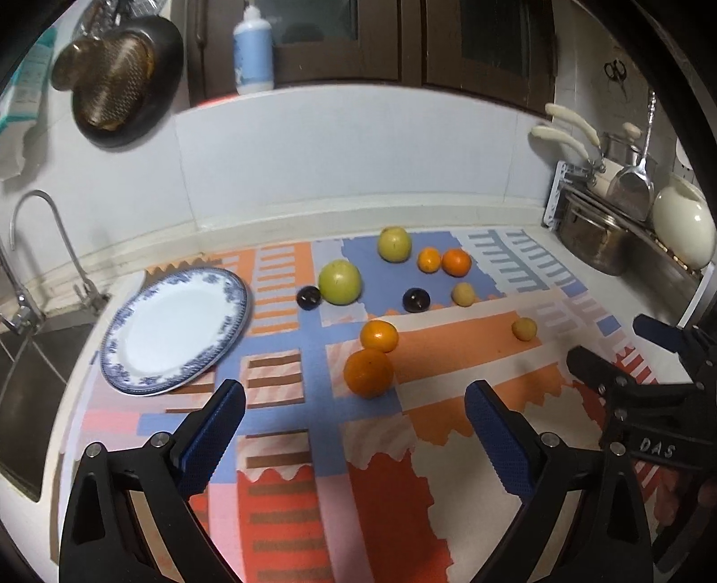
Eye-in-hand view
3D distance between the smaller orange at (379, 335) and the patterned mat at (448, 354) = 7.3 cm
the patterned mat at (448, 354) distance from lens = 25.8 cm
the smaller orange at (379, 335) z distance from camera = 25.0 cm
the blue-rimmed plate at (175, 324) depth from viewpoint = 28.7 cm
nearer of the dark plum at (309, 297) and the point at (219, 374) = The point at (219, 374)
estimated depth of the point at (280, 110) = 31.6 cm
